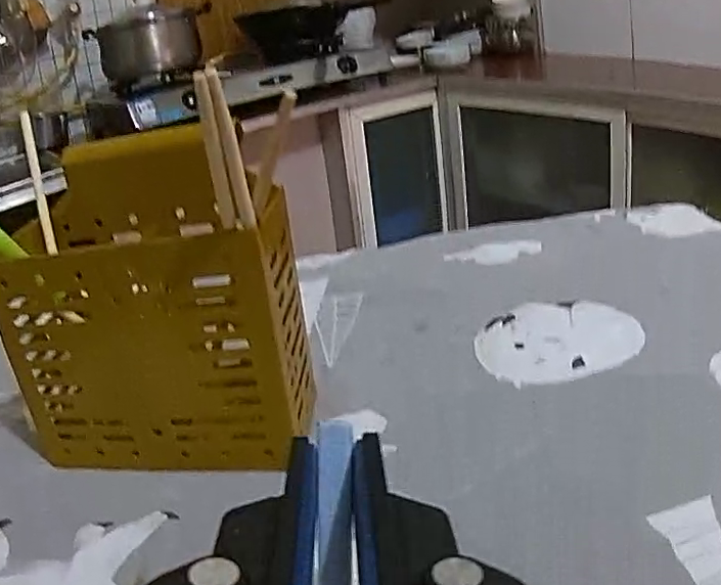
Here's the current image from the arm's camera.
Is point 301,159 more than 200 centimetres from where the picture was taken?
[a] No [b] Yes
[a]
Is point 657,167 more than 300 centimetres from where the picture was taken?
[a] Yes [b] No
[b]
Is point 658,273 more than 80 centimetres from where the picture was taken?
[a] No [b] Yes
[a]
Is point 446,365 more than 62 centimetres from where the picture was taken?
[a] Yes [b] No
[b]
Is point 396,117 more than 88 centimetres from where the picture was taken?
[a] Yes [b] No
[a]
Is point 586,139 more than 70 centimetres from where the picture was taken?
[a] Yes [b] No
[a]
